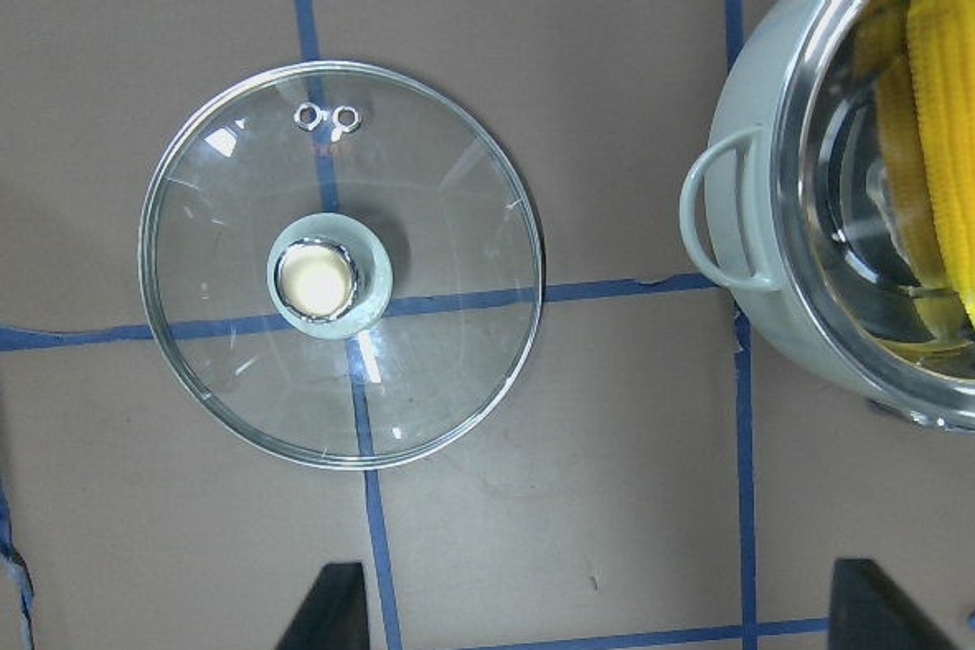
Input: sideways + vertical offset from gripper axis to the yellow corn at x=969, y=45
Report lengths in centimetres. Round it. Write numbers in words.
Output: right: eighteen centimetres, then up: fifteen centimetres
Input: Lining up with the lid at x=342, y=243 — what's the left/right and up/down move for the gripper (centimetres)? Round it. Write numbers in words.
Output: left: twelve centimetres, then up: six centimetres
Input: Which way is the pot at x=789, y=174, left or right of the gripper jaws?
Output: right
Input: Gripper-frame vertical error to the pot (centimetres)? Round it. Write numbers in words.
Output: up: nine centimetres
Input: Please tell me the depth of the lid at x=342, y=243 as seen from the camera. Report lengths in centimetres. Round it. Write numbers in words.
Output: forty-one centimetres
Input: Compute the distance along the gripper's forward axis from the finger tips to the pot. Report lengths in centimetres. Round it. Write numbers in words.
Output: nineteen centimetres
